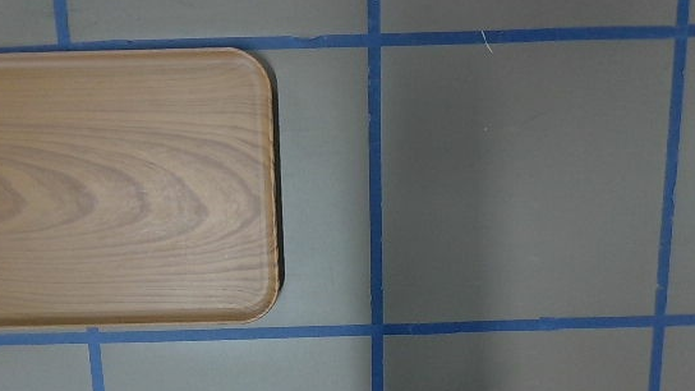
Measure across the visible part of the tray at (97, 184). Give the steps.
Real size ~ 22.3 cm
Opposite edges: (96, 52), (101, 323)
Size in the image = sqrt((101 - 96)**2 + (323 - 52)**2) = 271 px
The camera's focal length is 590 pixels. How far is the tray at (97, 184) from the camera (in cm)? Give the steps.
Depth = focal length * real size / size in the image = 590 * 22.3 / 271 = 48.5 cm
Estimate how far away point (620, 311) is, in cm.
50.1
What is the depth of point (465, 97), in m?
0.47
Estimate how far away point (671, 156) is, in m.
0.48
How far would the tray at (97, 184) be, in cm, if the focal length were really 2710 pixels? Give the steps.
Depth = focal length * real size / size in the image = 2710 * 22.3 / 271 = 223.0 cm
